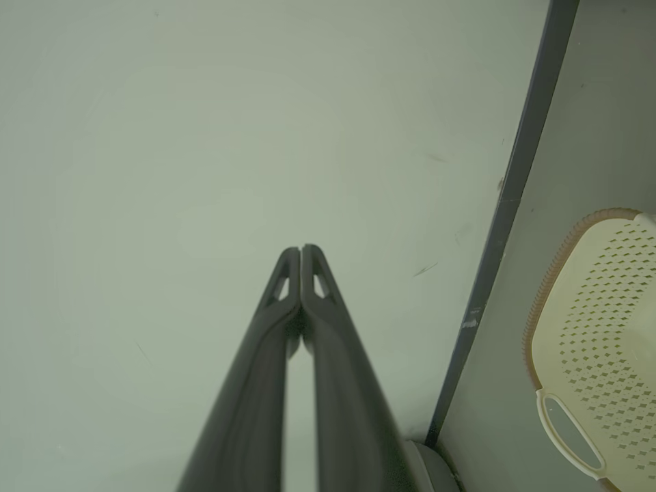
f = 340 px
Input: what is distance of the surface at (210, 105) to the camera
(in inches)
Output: 18.3
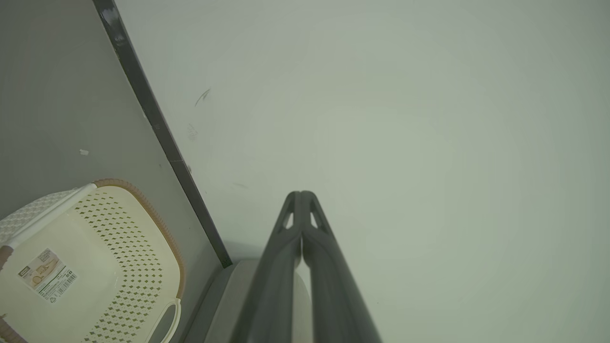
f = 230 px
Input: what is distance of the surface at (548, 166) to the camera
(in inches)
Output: 20.3
